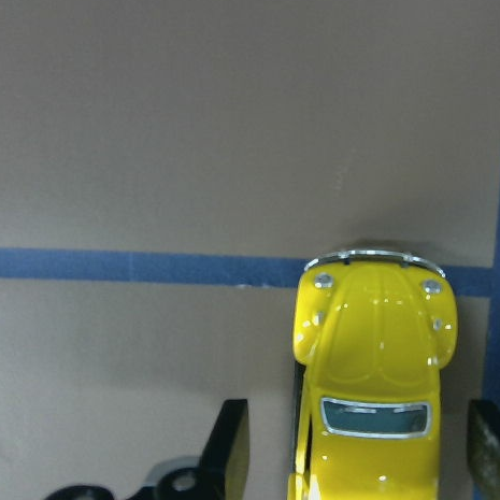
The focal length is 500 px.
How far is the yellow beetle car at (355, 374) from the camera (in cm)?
13.5
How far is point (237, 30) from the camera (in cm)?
15.2
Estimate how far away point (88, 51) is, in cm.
15.2
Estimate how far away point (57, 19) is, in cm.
15.1
